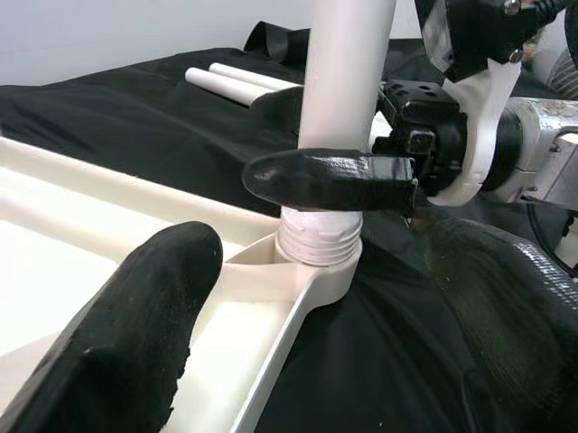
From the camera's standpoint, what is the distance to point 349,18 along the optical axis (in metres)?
0.16

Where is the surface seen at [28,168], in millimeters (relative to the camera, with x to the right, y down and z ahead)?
(-212, -39, 287)

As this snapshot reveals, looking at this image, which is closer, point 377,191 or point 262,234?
point 377,191

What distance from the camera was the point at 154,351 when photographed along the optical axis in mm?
63

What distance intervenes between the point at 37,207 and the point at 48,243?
33 mm

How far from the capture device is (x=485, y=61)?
151 mm

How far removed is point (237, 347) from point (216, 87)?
0.36 m

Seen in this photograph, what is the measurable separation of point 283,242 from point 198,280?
5.37 inches

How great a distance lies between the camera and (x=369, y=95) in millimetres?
172

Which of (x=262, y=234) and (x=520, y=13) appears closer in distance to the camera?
(x=520, y=13)

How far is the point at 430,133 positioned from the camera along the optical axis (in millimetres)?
170

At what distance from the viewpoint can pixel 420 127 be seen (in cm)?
17.2

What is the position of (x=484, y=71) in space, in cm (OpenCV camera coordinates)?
(8.1, -6.2, 15.5)

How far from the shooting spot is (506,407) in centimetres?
6.7

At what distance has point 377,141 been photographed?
0.637 feet

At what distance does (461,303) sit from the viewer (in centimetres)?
8.1

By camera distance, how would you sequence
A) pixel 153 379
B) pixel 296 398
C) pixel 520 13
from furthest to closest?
pixel 296 398 → pixel 520 13 → pixel 153 379

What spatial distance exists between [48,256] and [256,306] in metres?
0.15

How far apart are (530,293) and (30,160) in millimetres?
338

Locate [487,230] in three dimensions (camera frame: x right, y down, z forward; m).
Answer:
(0.042, 0.003, 0.079)

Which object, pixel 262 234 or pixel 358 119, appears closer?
pixel 358 119

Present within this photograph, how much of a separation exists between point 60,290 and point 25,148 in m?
0.13

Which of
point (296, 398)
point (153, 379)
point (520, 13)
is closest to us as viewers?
point (153, 379)
